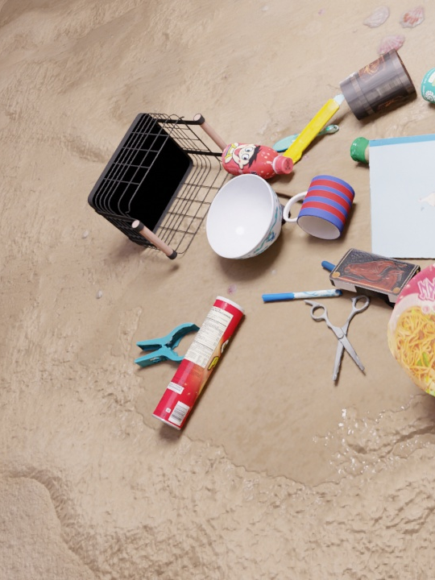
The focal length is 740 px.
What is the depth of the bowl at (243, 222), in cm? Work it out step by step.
Edges: (243, 174), (243, 259)
True span across the view ≈ 14.2 cm
Apparent span = 259 - 174 = 85 px
Distance = focal length · true span / apparent span = 740 · 14.2 / 85 = 123.6 cm
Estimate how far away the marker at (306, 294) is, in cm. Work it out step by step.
Edges: (262, 298), (341, 292)
True span across the view ≈ 12.6 cm
Apparent span = √((341 - 262)² + (298 - 292)²) = 79 px
Distance = focal length · true span / apparent span = 740 · 12.6 / 79 = 118.0 cm
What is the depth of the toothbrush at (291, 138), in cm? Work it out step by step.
Edges: (273, 148), (337, 124)
True span across the view ≈ 12.4 cm
Apparent span = √((337 - 273)² + (148 - 124)²) = 68 px
Distance = focal length · true span / apparent span = 740 · 12.4 / 68 = 134.9 cm
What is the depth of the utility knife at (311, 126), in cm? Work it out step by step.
Edges: (340, 94), (289, 159)
True span across the view ≈ 14.5 cm
Apparent span = √((340 - 289)² + (159 - 94)²) = 83 px
Distance = focal length · true span / apparent span = 740 · 14.5 / 83 = 129.3 cm
